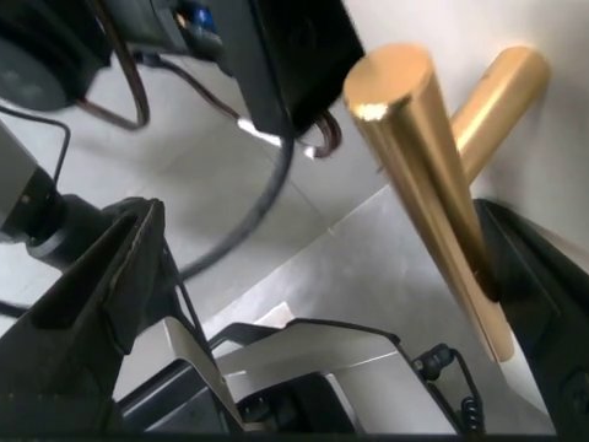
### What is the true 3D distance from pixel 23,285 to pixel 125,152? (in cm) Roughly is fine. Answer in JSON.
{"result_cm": 28}

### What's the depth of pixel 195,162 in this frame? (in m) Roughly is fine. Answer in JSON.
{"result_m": 0.67}

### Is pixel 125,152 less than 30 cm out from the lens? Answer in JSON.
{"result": false}

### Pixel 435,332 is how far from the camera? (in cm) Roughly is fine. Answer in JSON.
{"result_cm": 69}

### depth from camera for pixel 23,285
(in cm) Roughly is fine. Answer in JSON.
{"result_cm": 65}

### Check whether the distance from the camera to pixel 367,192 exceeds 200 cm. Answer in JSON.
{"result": false}

